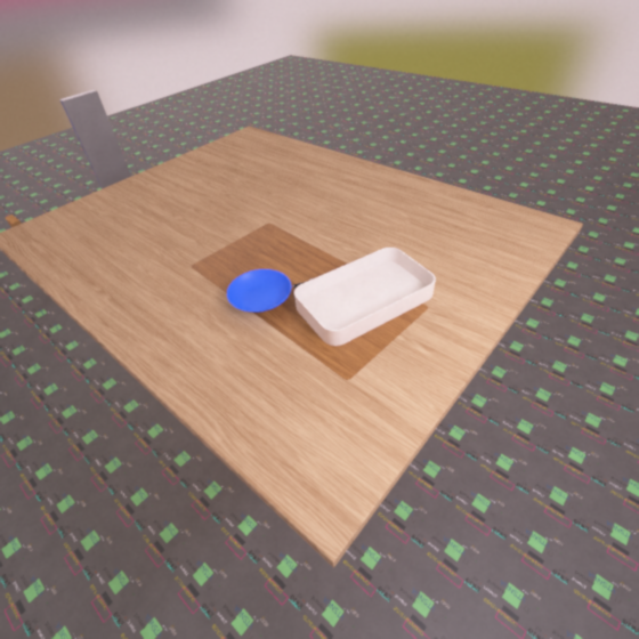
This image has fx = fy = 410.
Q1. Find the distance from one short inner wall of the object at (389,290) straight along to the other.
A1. about 29.6 cm

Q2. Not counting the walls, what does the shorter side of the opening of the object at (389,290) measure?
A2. about 16.9 cm

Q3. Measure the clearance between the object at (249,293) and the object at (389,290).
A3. about 1.6 cm

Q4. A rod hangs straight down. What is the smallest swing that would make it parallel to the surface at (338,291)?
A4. about 90°

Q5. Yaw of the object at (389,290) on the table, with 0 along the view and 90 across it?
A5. about 62°

